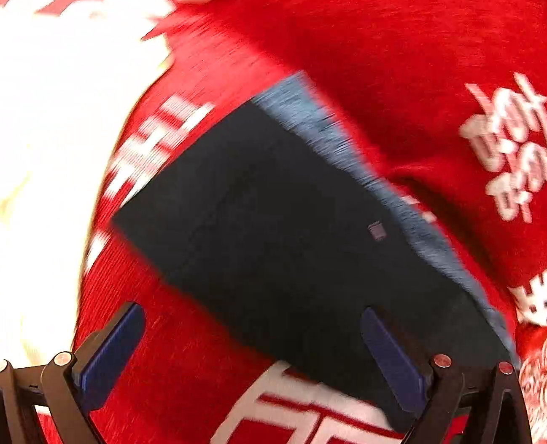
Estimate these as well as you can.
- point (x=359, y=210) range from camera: 24.4 cm
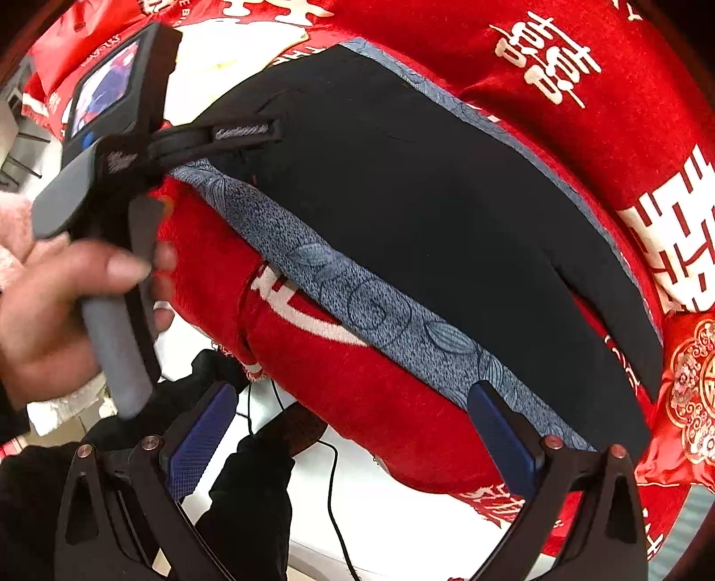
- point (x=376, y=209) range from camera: 21.7 cm
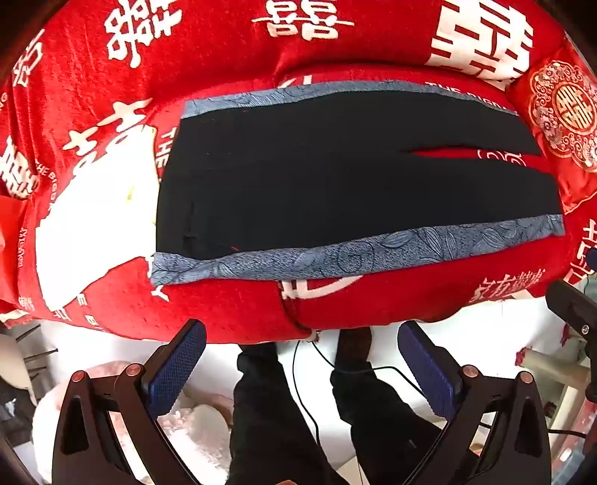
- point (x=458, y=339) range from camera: 71.5 cm
